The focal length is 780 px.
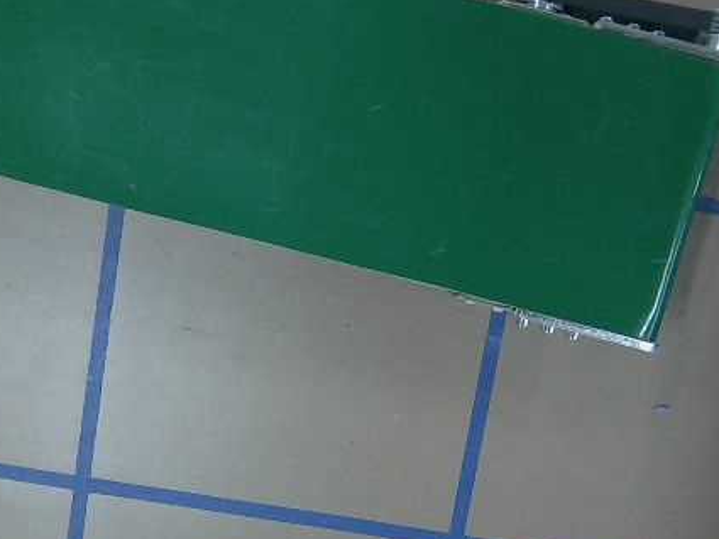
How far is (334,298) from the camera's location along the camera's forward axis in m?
0.491

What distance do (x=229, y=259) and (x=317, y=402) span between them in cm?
10.6

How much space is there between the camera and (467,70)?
41.0cm

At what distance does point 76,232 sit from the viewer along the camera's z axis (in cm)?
49.5

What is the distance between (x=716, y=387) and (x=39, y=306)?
43.1cm

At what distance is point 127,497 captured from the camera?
50.5cm

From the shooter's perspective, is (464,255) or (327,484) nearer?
(464,255)

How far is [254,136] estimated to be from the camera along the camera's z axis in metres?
0.417

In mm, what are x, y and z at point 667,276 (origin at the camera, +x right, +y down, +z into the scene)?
(165, 4, 412)

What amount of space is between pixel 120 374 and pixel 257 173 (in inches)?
6.85

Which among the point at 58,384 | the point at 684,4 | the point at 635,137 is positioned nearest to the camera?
the point at 635,137

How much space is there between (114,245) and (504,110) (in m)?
0.253

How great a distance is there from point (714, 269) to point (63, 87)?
15.46 inches

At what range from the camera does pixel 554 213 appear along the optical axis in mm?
412

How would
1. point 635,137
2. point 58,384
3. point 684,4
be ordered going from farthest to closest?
1. point 58,384
2. point 684,4
3. point 635,137

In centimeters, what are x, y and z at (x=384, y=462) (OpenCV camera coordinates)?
(1.6, 12.4, 49.7)

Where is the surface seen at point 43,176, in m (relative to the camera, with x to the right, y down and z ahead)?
(-0.166, -0.049, 0.422)

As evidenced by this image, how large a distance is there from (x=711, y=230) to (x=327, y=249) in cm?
24.4

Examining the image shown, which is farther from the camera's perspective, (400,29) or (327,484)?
(327,484)

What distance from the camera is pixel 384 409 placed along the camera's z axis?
0.495 meters

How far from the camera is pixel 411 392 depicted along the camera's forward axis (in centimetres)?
49.3

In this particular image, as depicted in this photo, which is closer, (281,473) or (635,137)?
(635,137)

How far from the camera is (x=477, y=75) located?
41.0cm
